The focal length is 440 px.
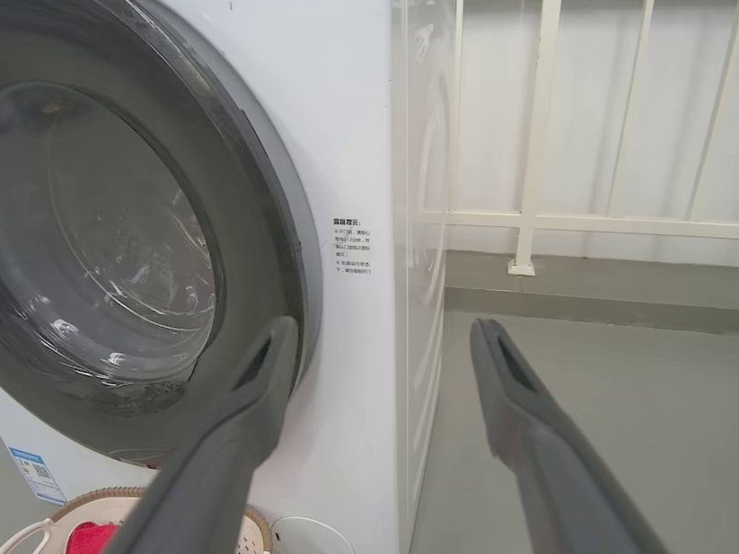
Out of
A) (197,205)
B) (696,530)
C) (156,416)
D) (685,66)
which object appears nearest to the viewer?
(197,205)

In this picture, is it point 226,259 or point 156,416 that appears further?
point 156,416

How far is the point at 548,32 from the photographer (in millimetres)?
997

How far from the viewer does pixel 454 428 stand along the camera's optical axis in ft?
2.672

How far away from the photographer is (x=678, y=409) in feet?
2.741

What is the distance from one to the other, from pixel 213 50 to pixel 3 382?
0.459 metres

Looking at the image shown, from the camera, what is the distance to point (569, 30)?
1069 millimetres

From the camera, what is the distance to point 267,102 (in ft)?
1.061

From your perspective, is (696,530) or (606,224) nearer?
(696,530)

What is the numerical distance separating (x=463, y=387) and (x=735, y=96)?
953mm

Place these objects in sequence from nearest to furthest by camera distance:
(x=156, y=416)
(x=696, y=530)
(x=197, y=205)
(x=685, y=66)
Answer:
(x=197, y=205)
(x=156, y=416)
(x=696, y=530)
(x=685, y=66)

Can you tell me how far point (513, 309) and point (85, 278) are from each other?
98.3 cm

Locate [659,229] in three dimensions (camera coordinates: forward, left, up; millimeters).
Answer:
(1152, -761, 125)

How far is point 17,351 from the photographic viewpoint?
485 mm

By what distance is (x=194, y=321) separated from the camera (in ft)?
1.578

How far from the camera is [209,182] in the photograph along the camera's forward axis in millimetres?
328

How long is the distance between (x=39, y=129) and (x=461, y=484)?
0.730 meters

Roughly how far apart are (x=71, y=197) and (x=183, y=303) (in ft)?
0.542

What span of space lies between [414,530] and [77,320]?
1.720 ft

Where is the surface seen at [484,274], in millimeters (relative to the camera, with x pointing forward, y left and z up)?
(1259, -325, 6)

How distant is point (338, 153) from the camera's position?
32.4 centimetres

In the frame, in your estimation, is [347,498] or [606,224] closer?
[347,498]

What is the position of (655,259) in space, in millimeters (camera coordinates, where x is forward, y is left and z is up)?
(1280, -833, 49)
